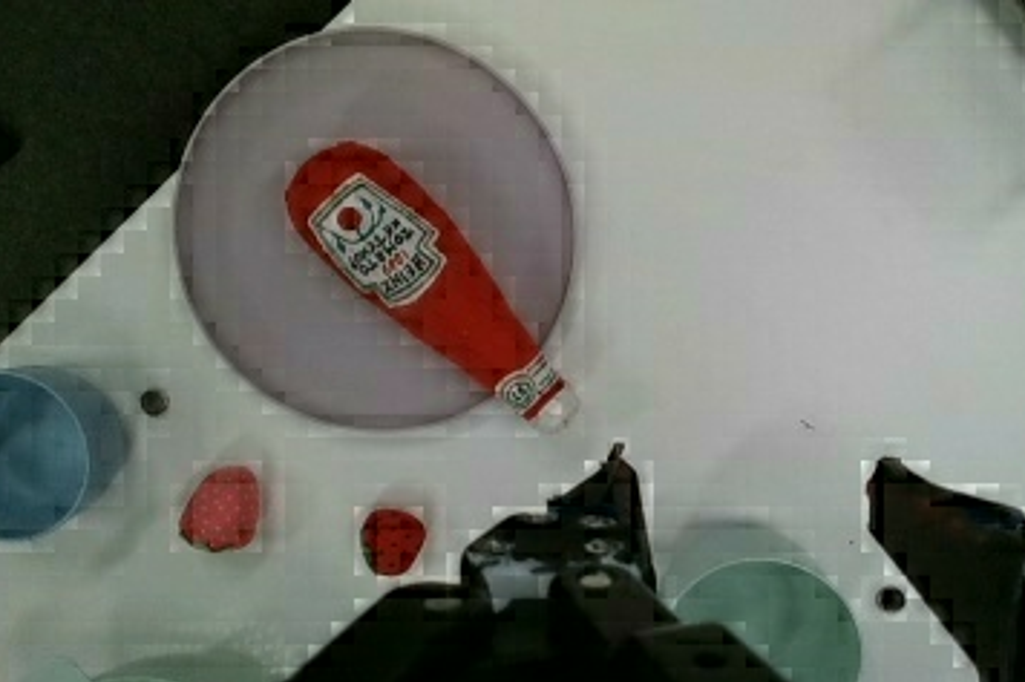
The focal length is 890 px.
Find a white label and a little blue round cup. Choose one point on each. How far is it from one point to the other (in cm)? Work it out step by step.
White label: pixel (410, 283), depth ~ 51.4 cm
Little blue round cup: pixel (18, 447), depth ~ 53.8 cm
Offset across the image ~ 26.1 cm
Depth offset = 53.8 - 51.4 = 2.4 cm
Straight-line distance = sqrt(offset across the image**2 + depth offset**2) = sqrt(26.1**2 + 2.4**2) = 26.2 cm
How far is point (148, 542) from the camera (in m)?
0.55
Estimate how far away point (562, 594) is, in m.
0.11
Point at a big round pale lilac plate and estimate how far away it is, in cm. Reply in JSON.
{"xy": [251, 332], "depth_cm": 54.9}
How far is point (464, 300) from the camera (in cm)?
51.8
